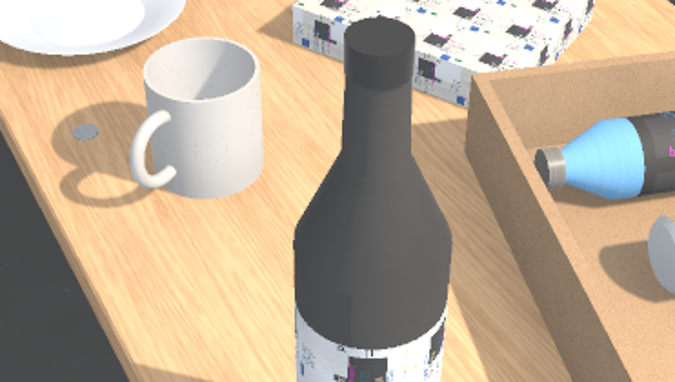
Range to the bottle at (370, 302) in m?
Answer:
Approx. 0.518 meters
Tell me the distance between the camera and the box at (450, 8). In m, please.
Answer:
Approx. 0.976 meters
how far away is the point at (510, 19) from the point at (171, 75)
In m, please.
Answer:
Approx. 0.299 meters
